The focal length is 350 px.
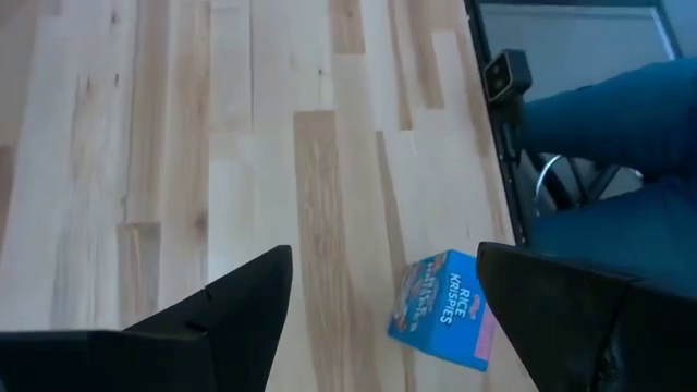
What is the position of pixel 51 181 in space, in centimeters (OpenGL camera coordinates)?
(-28.4, 1.7, -32.9)

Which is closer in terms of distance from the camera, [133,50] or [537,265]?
[537,265]

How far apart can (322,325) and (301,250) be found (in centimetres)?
7.5

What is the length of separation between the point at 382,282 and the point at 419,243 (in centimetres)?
5.9

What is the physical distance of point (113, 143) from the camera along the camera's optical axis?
0.35 metres

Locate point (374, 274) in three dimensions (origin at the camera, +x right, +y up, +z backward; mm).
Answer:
(23, -77, -362)

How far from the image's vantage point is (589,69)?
177.9 cm

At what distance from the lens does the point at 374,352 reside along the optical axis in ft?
1.12

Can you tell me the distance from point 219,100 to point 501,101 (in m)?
0.32

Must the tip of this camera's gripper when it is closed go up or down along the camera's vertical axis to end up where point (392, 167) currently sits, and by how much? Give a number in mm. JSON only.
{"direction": "up", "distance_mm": 55}

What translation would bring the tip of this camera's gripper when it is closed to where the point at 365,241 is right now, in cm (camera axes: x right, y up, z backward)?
(0.4, -2.5, -26.0)

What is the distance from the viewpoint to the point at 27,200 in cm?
32.1

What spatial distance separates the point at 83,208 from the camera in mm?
328

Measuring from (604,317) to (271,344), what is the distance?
0.232 ft

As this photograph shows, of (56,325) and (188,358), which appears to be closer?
(188,358)

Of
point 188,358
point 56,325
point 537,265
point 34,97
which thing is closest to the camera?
point 188,358

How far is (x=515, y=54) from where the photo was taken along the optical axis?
15.77 inches

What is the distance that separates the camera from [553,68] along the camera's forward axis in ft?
5.69

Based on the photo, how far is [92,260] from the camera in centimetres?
31.8

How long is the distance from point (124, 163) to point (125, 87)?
0.09 m

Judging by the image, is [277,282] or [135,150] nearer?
[277,282]

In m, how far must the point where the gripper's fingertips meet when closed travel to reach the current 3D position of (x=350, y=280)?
0.26

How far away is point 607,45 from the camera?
1.85 m

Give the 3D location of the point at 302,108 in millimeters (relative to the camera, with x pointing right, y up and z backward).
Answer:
(-56, 102, -396)

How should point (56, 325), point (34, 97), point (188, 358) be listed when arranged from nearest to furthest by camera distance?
point (188, 358) < point (56, 325) < point (34, 97)

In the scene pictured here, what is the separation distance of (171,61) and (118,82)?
0.06 meters

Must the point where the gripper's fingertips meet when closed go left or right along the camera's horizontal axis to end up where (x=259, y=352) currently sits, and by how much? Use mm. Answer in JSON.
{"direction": "left", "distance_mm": 31}
